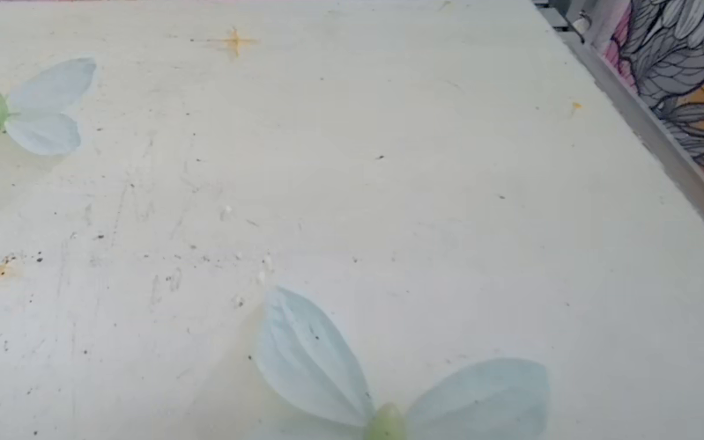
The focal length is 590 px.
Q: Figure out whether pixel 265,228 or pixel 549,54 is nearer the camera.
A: pixel 265,228
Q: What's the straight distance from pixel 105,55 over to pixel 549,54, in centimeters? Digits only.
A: 26.9
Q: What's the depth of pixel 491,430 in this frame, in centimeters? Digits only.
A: 22.7
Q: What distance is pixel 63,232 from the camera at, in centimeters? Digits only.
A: 23.9
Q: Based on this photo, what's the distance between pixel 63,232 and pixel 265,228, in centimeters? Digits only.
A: 9.0
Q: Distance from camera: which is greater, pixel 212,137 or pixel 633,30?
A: pixel 633,30
